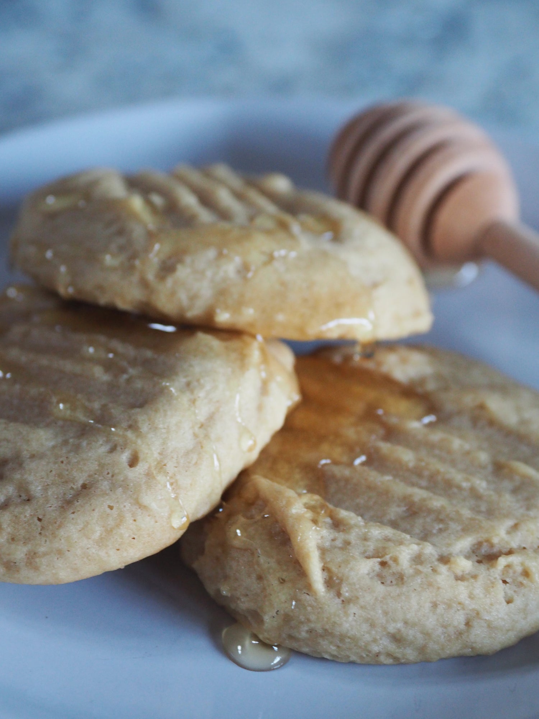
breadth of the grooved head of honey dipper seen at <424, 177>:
1.0 inches.
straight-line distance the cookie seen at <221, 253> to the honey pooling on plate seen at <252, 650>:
2.2 inches.
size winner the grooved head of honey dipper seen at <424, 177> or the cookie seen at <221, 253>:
The cookie.
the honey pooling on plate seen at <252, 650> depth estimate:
5.8 inches.
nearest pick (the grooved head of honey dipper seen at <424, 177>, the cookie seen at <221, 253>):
The cookie.
